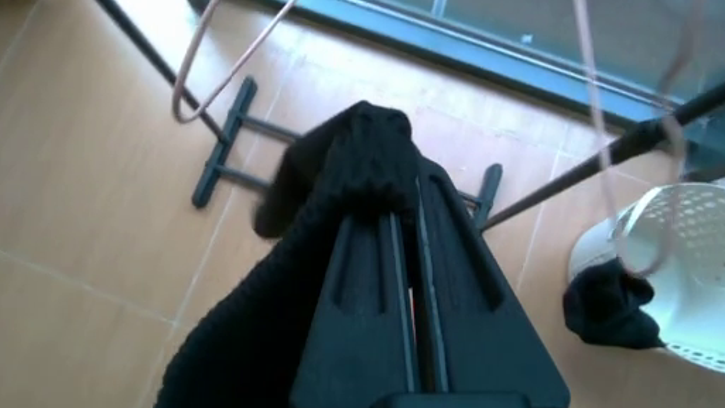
Operator: Looking at this photo, what's the depth of the spot at (103, 188)?
Robot: 1.30m
Operator: Is the spot at (168, 346) less than 0.85m from the camera? Yes or no?
Robot: no
Operator: Let me know the depth of the spot at (175, 229).
Robot: 1.28m
Operator: What's the distance between the spot at (103, 188) and the spot at (556, 141)?
Robot: 1.30m
Operator: For this image, determine the depth of the spot at (2, 98).
Robot: 1.35m
